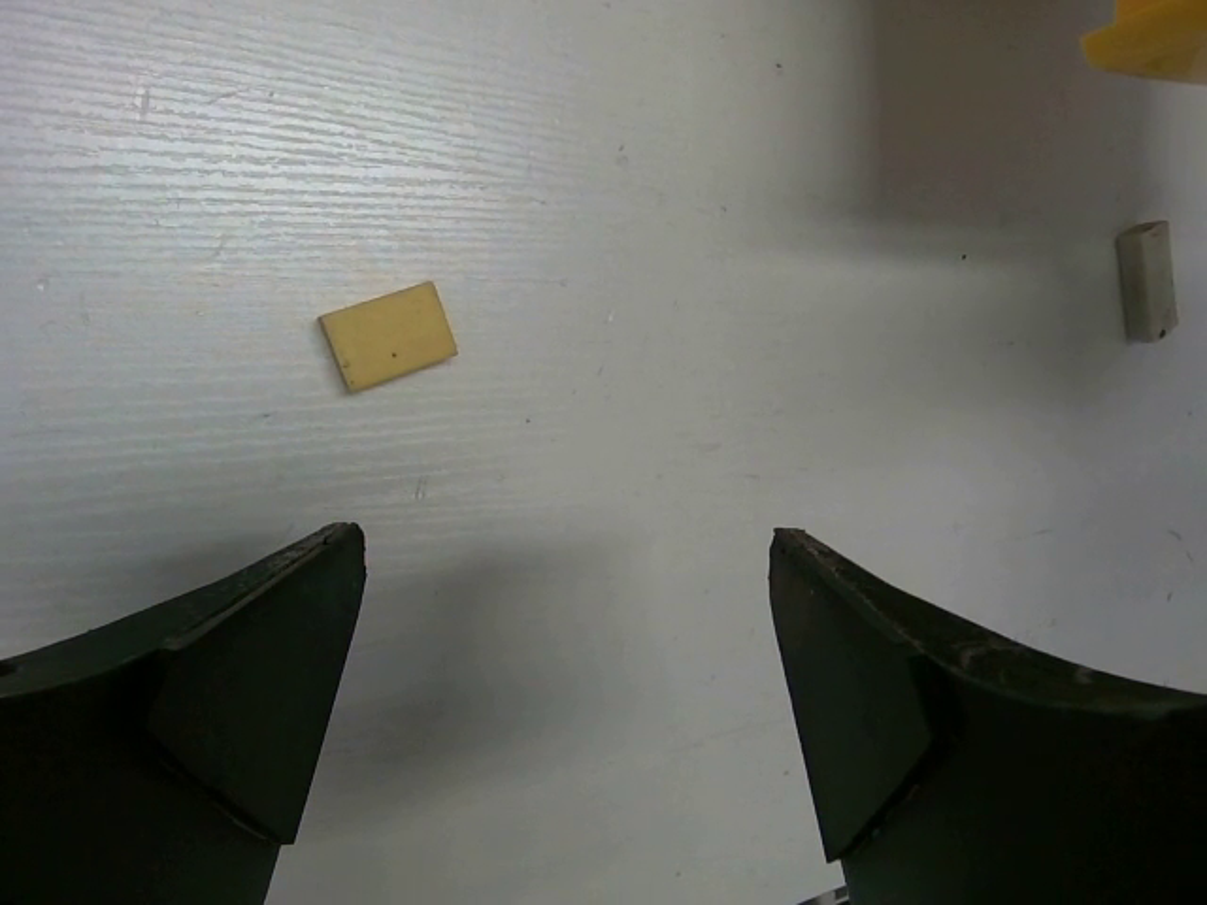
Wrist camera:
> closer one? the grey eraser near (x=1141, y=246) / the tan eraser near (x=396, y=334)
The tan eraser.
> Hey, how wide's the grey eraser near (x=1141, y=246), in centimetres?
My estimate is 2.4 cm.
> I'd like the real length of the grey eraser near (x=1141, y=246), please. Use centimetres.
My estimate is 5.5 cm.
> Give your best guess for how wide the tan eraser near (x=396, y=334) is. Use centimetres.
About 2.2 cm across.
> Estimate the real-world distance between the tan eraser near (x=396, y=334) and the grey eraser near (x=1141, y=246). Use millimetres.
About 343 mm, straight-line.
